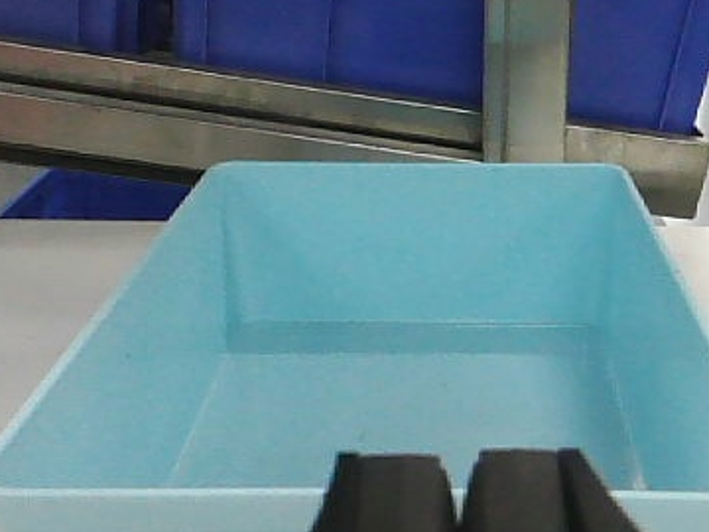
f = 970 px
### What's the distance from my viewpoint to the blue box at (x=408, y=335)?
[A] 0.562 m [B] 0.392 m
A

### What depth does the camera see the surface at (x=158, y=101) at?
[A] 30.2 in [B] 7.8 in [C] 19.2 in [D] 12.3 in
A

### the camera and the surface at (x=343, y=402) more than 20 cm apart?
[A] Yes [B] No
A

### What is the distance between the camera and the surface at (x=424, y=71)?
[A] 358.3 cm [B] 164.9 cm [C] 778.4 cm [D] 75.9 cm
D

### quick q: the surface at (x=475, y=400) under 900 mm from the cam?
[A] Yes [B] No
A

